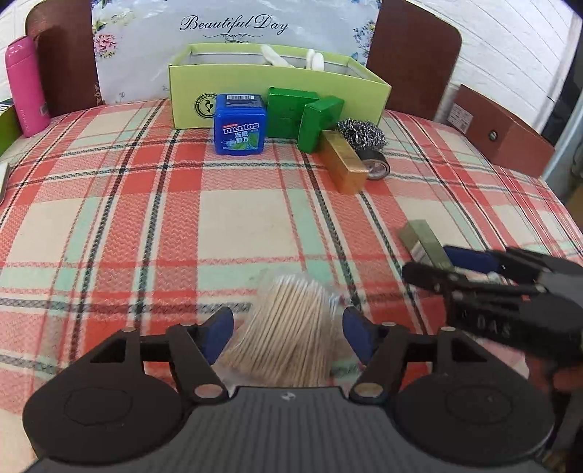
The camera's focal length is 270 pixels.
pixel (258, 228) depth estimate: 22.4 cm
distance camera to pixel (229, 270): 19.6 cm
farther from lens, pixel (512, 186) or pixel (287, 86): Pixel (512, 186)
3D distance between pixel (512, 186) and pixel (229, 270): 56.1 cm
pixel (502, 239) distance from lens: 28.5 cm
measured distance pixel (287, 86) to pixel (265, 244): 20.0 cm
sensor-to-pixel (265, 244) distance: 21.5 cm
depth of pixel (376, 258): 22.4 cm
